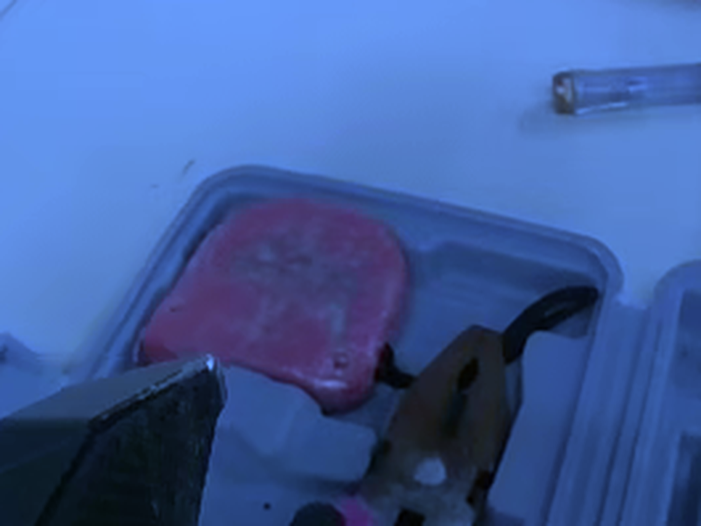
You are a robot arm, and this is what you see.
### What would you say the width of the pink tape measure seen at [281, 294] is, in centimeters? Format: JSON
{"value_cm": 5.9}

